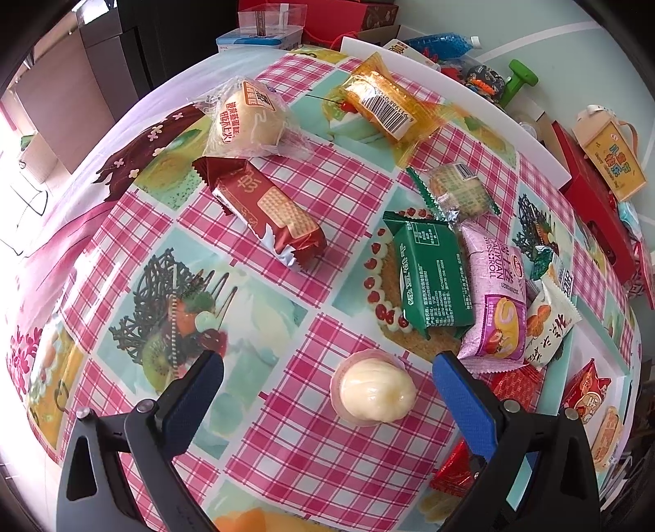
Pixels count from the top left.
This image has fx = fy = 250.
What is the distance between the camera and pixel x=213, y=440 in m?
~0.120m
Please tell me whether pixel x=278, y=490 or pixel x=274, y=117 is farther from the camera.
Pixel x=274, y=117
At what distance from the camera does pixel x=169, y=214 appear in m?
~0.159m
does pixel x=362, y=368 exceed 0.3m in distance from the camera
No
